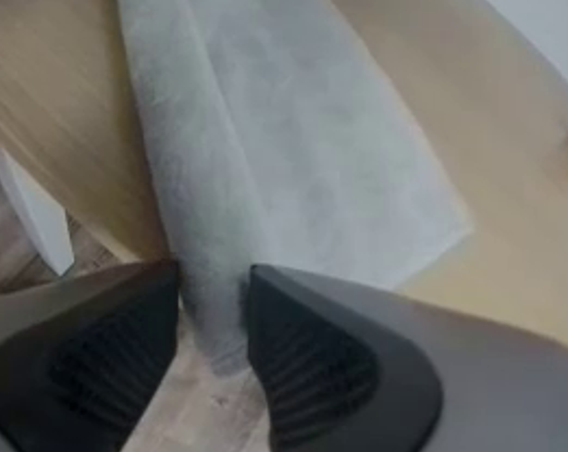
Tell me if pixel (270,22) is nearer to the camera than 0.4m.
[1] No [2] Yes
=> [2] Yes
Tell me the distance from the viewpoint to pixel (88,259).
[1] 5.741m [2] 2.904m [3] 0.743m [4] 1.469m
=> [3] 0.743m
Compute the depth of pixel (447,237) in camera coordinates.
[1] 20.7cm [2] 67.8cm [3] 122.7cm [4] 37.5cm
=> [1] 20.7cm
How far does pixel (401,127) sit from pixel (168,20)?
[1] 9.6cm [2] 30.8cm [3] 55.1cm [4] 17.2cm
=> [4] 17.2cm
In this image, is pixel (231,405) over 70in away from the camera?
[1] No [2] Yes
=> [1] No
